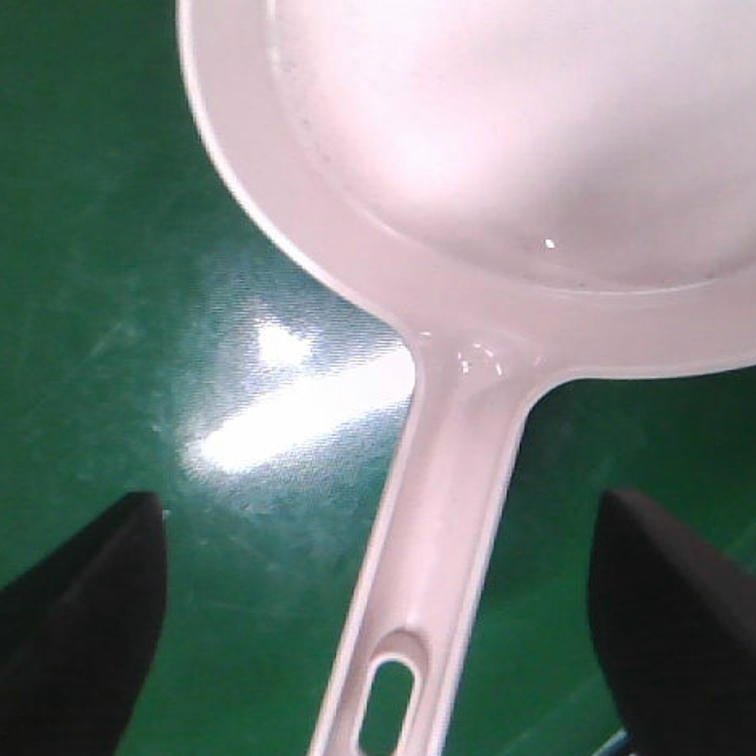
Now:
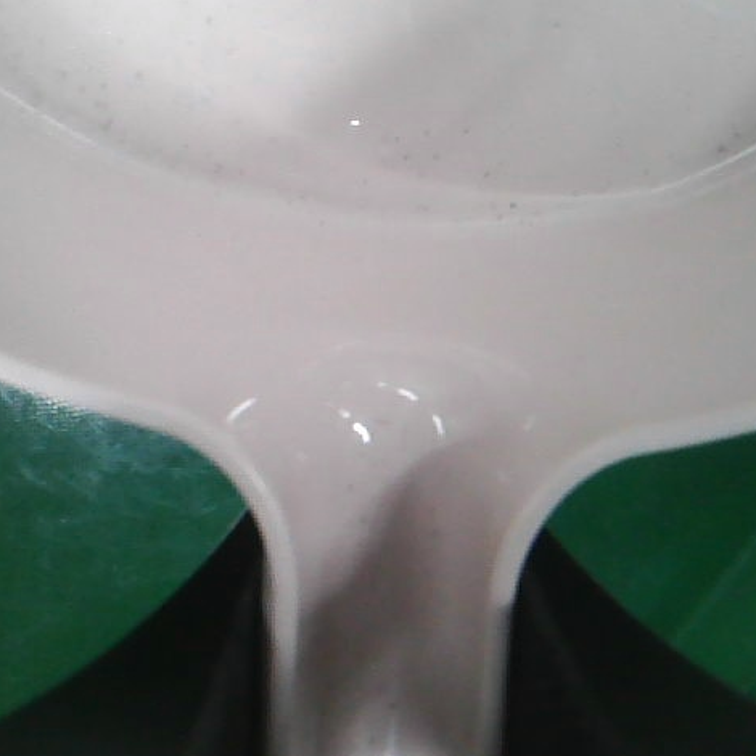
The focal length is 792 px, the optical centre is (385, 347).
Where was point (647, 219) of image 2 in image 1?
[701, 180]
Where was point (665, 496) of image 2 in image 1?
[703, 392]
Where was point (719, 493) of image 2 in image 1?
[745, 396]
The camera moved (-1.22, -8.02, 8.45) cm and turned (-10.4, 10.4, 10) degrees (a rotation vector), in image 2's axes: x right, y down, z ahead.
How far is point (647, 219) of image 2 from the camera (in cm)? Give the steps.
Same point in image 1: (701, 180)
Lens distortion: small
With the camera's turn undone = (701, 180) rotated by (10.4, -10.4, -10) degrees = (512, -6)
Shift in y = -6 - 219 = -225 px
Pixels from centre = -6 - 347 = -353 px
Depth = (focal length * move down - pixels from centre * move ahead) / shift = (792 * (-8.02) - (-353) * 8.45) / (-225) = (-6351.84 - (-2982.85)) / (-225) = -3368.99 / (-225) = 15.0 cm
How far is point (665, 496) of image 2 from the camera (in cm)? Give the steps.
Same point in image 1: (703, 392)
Lens distortion: small
With the camera's turn undone = (703, 392) rotated by (10.4, -10.4, -10) degrees = (539, 208)
Shift in y = 208 - 496 = -288 px
Pixels from centre = 208 - 347 = -139 px
Depth = (focal length * move down - pixels from centre * move ahead) / shift = (792 * (-8.02) - (-139) * 8.45) / (-288) = (-6351.84 - (-1174.55)) / (-288) = -5177.29 / (-288) = 18.0 cm
